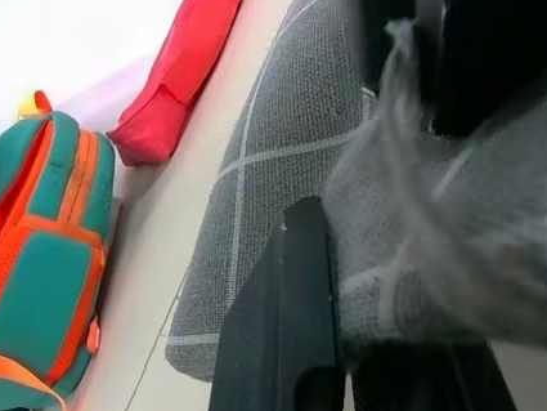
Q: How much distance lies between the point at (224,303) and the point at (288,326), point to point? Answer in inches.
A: 1.9 inches or so.
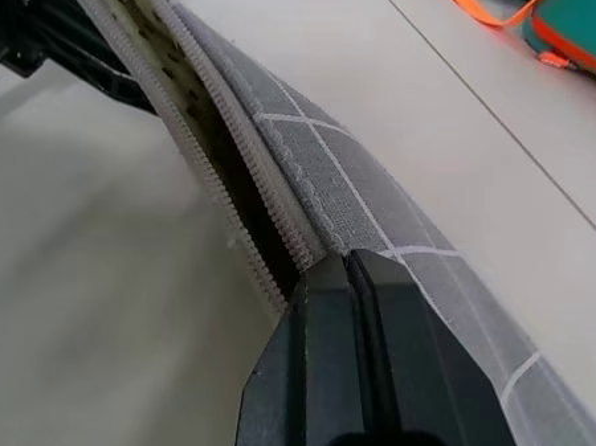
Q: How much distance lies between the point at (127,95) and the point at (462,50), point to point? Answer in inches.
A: 11.9 inches or so.
